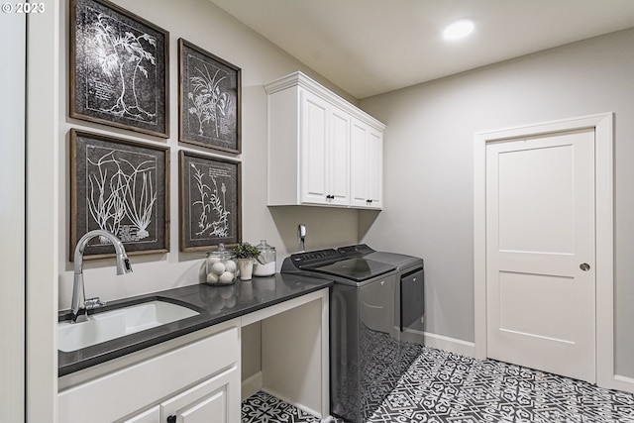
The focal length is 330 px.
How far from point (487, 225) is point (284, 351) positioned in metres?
2.02

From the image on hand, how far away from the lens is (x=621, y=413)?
2.09 metres

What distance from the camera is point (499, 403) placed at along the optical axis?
2.20 metres

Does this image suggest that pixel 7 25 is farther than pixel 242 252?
No

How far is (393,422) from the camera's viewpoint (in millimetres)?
1998

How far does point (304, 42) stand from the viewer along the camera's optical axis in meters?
2.56

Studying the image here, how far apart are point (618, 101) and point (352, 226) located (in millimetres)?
2363

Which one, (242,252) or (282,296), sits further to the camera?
(242,252)

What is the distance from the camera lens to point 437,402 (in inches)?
87.0

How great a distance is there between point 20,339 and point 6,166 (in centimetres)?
40

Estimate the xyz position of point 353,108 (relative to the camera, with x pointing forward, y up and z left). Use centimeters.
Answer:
(286, 89, -31)

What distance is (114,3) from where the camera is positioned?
1610 millimetres

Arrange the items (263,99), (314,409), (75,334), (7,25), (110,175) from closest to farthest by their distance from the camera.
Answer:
(7,25), (75,334), (110,175), (314,409), (263,99)

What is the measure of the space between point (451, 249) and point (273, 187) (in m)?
1.77

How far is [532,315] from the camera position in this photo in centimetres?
273

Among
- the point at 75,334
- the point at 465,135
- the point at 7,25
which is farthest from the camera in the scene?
the point at 465,135

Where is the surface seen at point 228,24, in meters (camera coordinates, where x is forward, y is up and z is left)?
(2.21, 1.26, 0.59)

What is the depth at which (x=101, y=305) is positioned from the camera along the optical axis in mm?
1461

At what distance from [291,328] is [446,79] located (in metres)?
2.62

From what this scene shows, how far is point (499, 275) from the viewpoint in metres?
2.86

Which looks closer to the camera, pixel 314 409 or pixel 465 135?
pixel 314 409

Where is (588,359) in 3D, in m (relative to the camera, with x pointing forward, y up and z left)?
(2.49, -1.11, -2.05)

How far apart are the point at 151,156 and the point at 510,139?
9.03 feet
